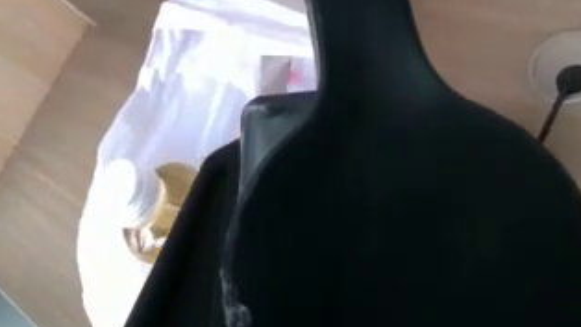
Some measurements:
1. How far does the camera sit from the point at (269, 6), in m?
The depth is 0.461 metres.
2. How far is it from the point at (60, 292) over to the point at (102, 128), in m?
It's about 0.189 metres.
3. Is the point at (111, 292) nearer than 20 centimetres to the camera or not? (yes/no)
No.
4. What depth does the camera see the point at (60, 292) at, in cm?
The point at (60, 292) sits about 59.1 centimetres away.
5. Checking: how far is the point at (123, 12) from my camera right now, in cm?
That's 75.9 centimetres.
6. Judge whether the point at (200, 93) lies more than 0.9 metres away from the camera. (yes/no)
No.
